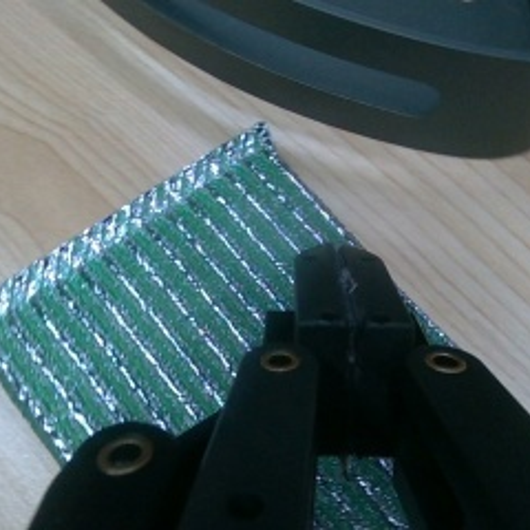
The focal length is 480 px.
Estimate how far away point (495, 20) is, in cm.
17.1
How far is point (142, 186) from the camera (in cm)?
14.0
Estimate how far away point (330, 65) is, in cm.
14.4
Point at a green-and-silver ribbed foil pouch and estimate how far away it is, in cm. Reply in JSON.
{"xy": [113, 334], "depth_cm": 12.5}
